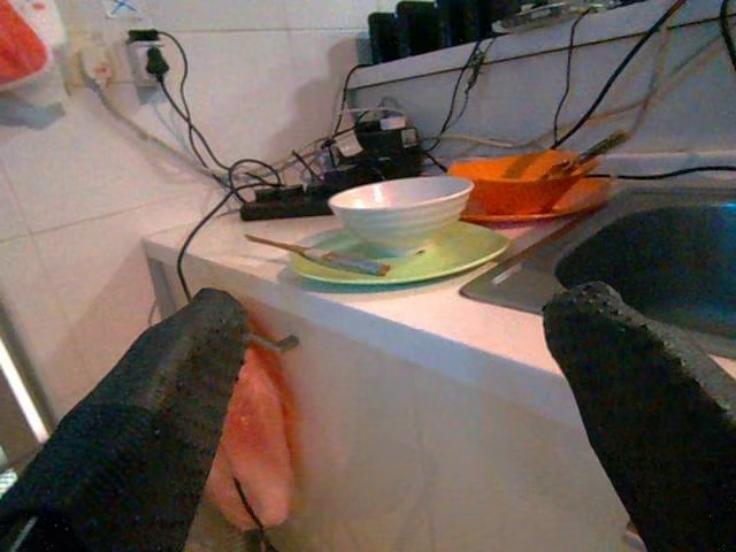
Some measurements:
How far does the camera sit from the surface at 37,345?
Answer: 769 millimetres
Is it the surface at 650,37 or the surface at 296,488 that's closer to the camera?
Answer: The surface at 650,37
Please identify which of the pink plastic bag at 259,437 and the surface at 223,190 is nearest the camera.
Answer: The pink plastic bag at 259,437
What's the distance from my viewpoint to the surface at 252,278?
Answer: 545 millimetres
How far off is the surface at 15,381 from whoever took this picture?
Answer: 755 millimetres
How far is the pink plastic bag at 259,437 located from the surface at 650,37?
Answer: 737 millimetres
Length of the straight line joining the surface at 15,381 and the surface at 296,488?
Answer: 492 millimetres
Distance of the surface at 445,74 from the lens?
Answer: 865 millimetres
